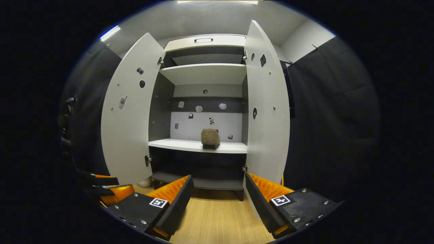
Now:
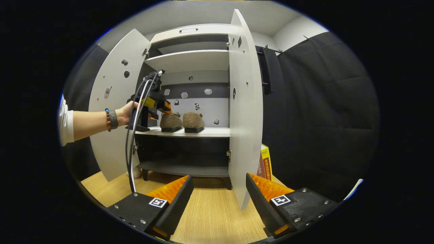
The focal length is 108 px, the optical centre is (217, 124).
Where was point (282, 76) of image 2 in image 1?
[293, 88]
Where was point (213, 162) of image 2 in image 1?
[226, 176]
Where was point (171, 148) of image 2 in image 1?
[184, 160]
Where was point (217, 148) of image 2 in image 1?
[231, 162]
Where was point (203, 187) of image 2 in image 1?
[215, 199]
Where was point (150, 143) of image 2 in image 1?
[163, 155]
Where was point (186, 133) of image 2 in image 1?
[204, 149]
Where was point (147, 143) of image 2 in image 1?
[160, 155]
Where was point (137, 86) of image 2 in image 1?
[153, 97]
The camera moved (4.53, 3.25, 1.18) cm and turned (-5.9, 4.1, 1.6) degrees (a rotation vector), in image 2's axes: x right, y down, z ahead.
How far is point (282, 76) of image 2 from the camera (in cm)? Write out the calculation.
Same point in image 1: (293, 88)
Lens distortion: too large to triangulate
Estimated depth ≈ 85.9 cm
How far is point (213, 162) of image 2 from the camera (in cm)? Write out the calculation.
Same point in image 1: (226, 176)
Lens distortion: too large to triangulate
Estimated depth ≈ 55.5 cm
